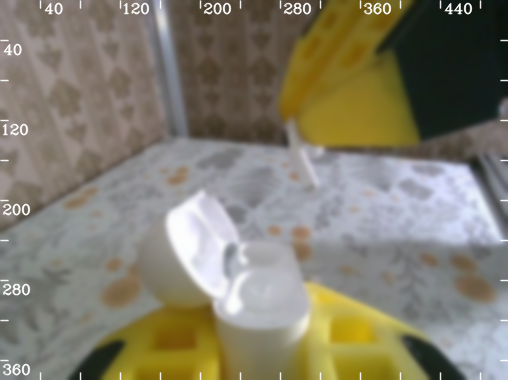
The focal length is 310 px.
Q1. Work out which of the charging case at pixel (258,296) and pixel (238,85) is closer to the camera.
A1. The charging case at pixel (258,296).

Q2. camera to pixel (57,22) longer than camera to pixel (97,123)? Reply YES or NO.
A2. NO.

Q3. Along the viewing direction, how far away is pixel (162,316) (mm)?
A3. 70 millimetres.

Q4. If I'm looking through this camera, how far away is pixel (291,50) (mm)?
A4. 671 millimetres.

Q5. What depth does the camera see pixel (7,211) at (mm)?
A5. 500 millimetres.

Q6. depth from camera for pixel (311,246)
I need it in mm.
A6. 415 millimetres.

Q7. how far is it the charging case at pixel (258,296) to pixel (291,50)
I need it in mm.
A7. 693 millimetres.

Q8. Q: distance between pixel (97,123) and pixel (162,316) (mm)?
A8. 672 millimetres.

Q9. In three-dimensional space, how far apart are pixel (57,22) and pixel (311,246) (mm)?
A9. 576 millimetres.

